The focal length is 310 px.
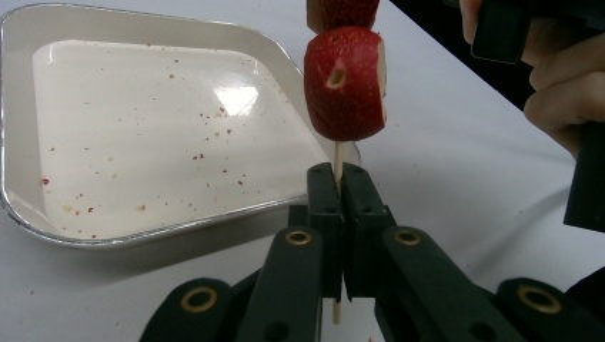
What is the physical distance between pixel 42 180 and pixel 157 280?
59mm

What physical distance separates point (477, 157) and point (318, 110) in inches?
9.08

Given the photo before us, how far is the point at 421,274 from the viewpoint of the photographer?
57mm

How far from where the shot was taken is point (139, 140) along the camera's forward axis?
14.4cm

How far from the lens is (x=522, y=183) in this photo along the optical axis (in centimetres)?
26.1

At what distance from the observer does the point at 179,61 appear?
0.194 meters

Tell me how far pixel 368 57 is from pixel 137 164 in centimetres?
11.0

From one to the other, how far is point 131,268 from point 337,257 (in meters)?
0.079

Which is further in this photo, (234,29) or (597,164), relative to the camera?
(234,29)

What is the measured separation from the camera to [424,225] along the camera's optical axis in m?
0.182

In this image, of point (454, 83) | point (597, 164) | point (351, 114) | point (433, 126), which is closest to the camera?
point (351, 114)

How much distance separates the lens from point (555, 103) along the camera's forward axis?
108mm

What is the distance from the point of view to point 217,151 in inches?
6.17

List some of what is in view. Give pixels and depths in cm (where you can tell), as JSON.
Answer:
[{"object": "shallow metal tray", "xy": [144, 230]}, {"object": "thin wooden skewer", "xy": [338, 151]}, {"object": "red fruit slice", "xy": [346, 84], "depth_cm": 7.6}]

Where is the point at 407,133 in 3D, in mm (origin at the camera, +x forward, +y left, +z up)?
(247, -83, 30)

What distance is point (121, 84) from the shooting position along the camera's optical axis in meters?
0.164

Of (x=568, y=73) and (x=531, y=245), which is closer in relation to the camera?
(x=568, y=73)

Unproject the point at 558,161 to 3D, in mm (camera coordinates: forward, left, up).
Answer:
(320, -266, 10)
